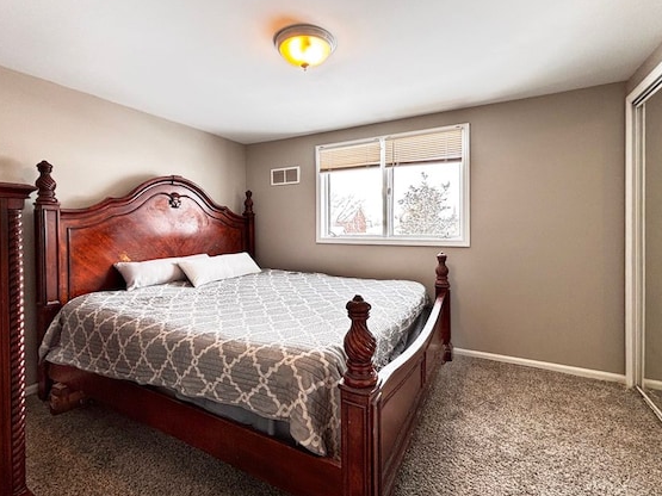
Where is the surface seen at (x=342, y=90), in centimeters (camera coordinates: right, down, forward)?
(9, -125, 277)

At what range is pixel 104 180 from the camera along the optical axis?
9.53ft

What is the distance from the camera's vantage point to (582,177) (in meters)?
2.81

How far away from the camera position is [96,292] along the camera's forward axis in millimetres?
2574

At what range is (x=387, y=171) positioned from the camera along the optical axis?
11.8 feet

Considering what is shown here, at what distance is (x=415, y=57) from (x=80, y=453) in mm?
3050

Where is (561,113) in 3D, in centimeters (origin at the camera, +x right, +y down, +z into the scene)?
(185, -107, 288)

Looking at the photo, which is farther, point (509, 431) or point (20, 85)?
point (20, 85)

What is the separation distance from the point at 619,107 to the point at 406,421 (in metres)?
2.81

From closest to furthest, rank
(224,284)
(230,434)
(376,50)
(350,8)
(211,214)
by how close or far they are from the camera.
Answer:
(230,434) < (350,8) < (376,50) < (224,284) < (211,214)

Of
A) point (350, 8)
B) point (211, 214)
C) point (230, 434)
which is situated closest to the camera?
point (230, 434)

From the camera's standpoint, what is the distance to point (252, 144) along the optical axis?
14.3ft

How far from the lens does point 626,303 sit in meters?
2.66

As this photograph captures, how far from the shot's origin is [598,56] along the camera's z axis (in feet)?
7.61

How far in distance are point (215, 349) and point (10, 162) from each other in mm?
2172

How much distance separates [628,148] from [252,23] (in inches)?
108

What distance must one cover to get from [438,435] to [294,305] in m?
1.14

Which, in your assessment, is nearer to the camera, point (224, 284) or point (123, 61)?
point (123, 61)

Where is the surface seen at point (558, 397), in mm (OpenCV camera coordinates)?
(1593, 1054, 2458)

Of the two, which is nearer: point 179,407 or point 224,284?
point 179,407

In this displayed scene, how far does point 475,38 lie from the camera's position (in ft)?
6.85

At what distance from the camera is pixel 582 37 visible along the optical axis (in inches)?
82.6

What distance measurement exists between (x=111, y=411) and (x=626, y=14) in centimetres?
379
